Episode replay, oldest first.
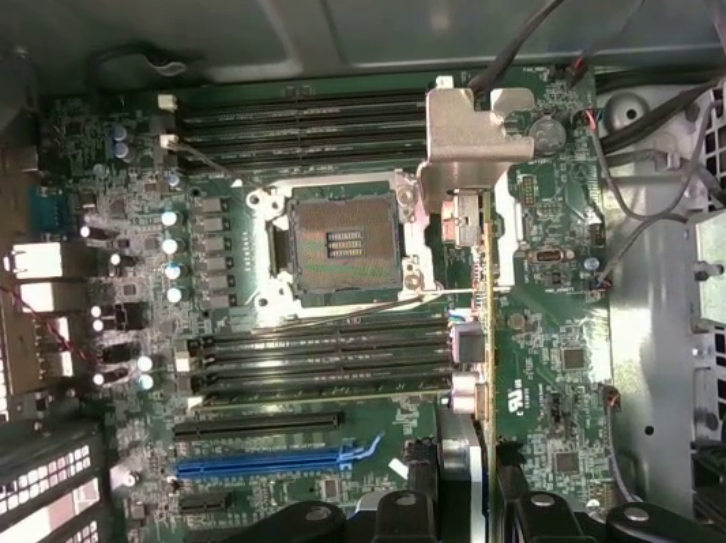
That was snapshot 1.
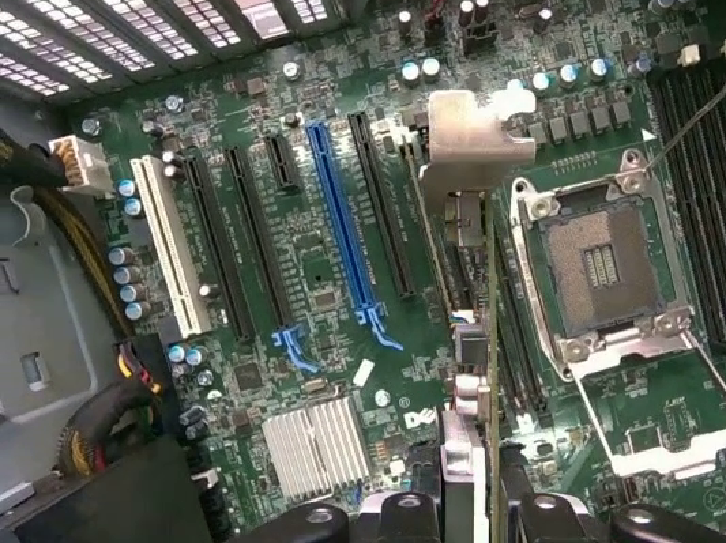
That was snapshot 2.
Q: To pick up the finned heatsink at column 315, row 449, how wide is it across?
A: ~4.4 centimetres.
